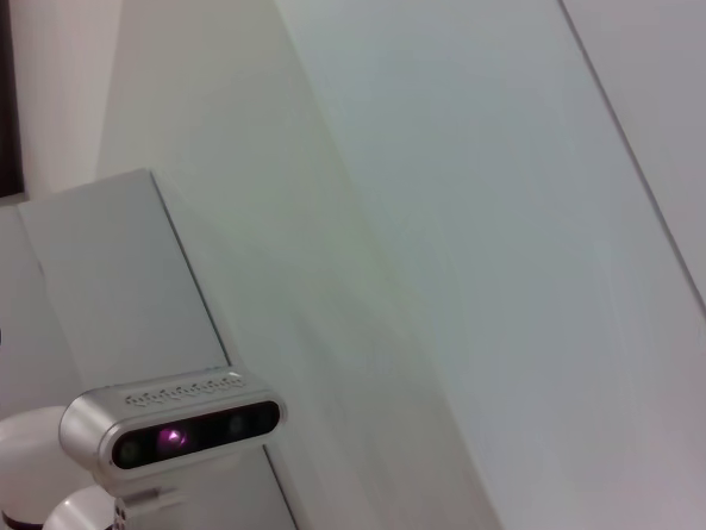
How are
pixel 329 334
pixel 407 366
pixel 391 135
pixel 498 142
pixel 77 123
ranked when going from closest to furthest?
pixel 498 142, pixel 391 135, pixel 407 366, pixel 329 334, pixel 77 123

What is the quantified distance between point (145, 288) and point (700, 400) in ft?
4.82

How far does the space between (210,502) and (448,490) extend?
0.85 m

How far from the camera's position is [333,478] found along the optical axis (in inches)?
58.20

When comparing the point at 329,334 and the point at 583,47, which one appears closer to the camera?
the point at 583,47

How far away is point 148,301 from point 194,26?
706mm

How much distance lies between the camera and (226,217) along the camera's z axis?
1.52 m

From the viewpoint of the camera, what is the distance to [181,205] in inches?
68.66

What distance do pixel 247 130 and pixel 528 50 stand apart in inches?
32.92

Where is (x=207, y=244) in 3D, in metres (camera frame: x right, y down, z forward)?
(-0.336, -0.047, 1.675)

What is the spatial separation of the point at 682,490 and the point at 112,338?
4.726ft

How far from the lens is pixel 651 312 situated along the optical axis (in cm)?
53.2

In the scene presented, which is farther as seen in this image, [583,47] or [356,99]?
[356,99]

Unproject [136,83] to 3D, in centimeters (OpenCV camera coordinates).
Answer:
(-51.8, -43.4, 174.4)

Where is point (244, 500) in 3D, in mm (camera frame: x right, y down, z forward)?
(-264, 576, 1777)

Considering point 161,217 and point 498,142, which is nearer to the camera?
point 498,142

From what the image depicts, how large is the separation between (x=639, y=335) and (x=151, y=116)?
4.667 feet

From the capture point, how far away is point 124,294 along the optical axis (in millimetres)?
1760

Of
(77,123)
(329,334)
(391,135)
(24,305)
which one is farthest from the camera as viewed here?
(77,123)

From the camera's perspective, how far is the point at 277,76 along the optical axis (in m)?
1.16

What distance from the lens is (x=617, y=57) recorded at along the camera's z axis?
0.49 m

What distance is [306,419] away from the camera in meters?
1.51

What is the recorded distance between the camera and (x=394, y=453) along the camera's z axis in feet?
4.01
